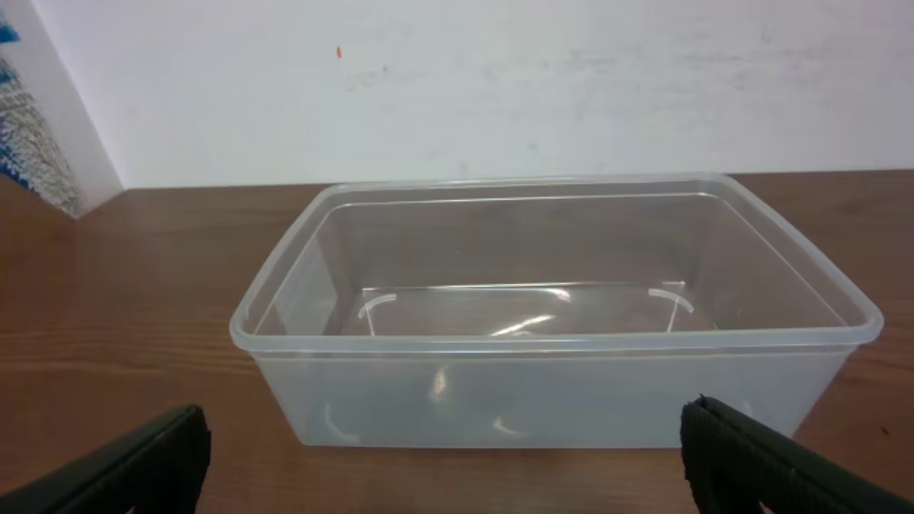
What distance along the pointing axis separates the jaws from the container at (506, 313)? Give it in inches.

10.0

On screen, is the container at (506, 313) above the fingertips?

yes

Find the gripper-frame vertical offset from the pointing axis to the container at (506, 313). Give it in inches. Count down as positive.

5.5

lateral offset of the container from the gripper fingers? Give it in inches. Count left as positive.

-1.5

